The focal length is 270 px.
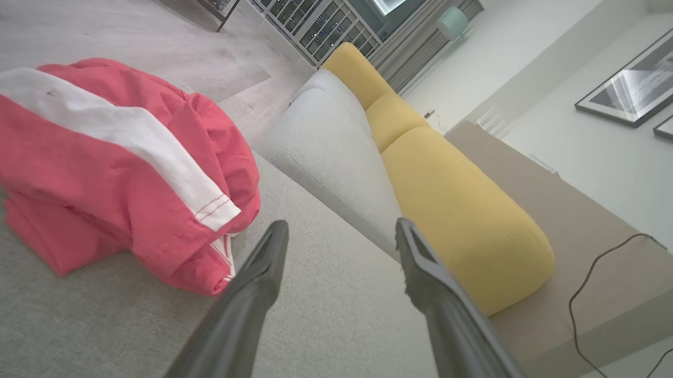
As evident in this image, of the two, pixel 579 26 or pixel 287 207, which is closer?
pixel 287 207

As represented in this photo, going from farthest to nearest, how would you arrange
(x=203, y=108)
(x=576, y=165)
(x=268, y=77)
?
(x=268, y=77)
(x=576, y=165)
(x=203, y=108)

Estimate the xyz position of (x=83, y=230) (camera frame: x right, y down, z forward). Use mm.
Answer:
(-170, 28, 175)

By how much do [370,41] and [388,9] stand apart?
0.428 m

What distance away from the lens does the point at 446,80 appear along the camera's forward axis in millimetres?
2679

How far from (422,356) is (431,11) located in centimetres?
396.3

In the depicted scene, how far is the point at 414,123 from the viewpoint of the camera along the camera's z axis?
1.771 metres

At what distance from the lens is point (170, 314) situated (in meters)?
0.197

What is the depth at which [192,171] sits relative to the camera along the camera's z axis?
0.183 meters

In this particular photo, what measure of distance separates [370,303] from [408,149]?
1249 millimetres

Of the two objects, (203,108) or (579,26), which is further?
(579,26)

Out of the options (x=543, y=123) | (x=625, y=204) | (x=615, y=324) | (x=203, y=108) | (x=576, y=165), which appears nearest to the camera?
(x=203, y=108)

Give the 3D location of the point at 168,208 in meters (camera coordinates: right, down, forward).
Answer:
(-0.107, 0.012, 0.171)

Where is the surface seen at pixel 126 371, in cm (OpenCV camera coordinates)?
(-13.4, 11.5, 15.9)

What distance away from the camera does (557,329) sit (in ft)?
2.387

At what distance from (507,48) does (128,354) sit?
9.087 ft

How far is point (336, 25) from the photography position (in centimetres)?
357.5

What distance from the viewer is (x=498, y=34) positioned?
2.464 meters

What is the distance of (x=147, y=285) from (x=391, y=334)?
0.311 m

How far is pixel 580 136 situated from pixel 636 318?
3.731 feet

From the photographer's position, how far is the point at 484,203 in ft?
2.824

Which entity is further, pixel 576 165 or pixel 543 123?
pixel 543 123

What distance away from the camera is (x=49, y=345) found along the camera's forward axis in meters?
0.143
